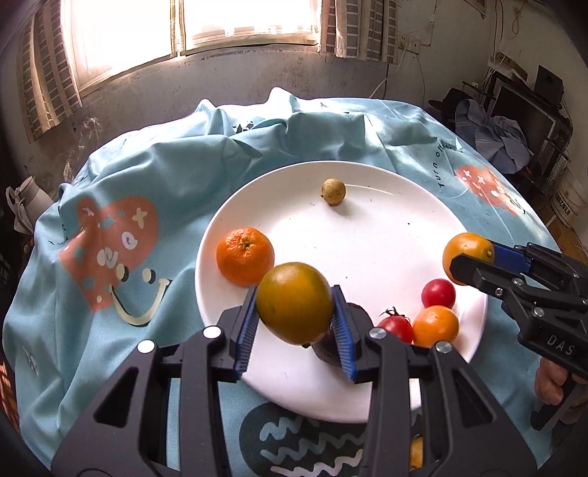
A string stretched from the point at (347, 115) to the point at (193, 174) would measure 238 mm.
The image puts the point at (193, 174) at a depth of 231 mm.
The camera is separated from the point at (347, 115) by 304 mm.
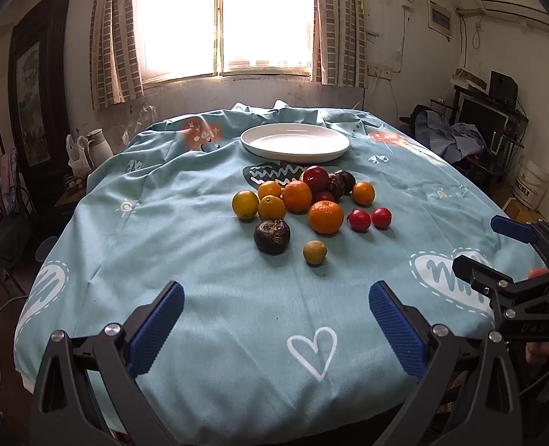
A string stretched from the point at (171, 270) to the point at (160, 182) would measure 219 mm.
The image puts the point at (406, 128) at a depth of 1206 mm.
The camera is separated from the point at (298, 236) by 291 mm.
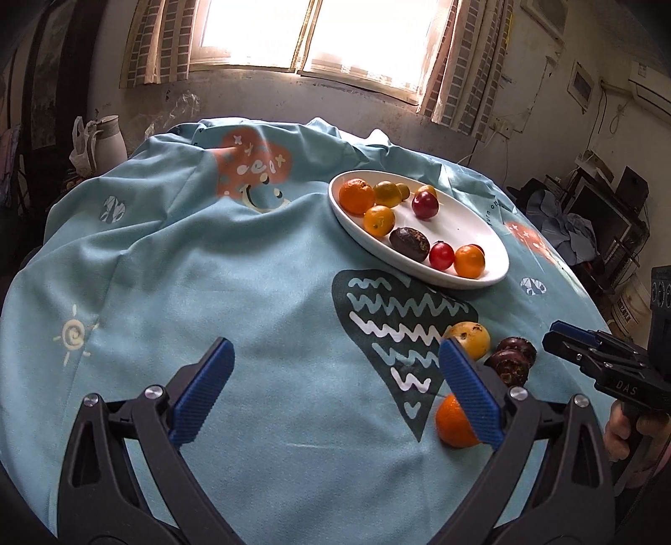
A string stretched from the point at (516, 217) to the point at (344, 232) would measure 457 mm.
The image puts the point at (455, 472) at a depth of 119 mm.
The camera is separated from the point at (321, 303) by 201 mm.
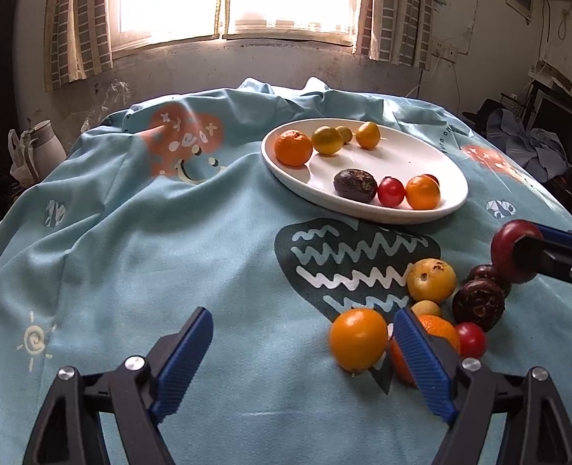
A string stretched from the point at (508, 87) to the point at (350, 312) would measure 1693 mm.
The image puts the point at (252, 204) at a depth of 263 mm.
The camera is separated from the point at (414, 337) by 87 mm.
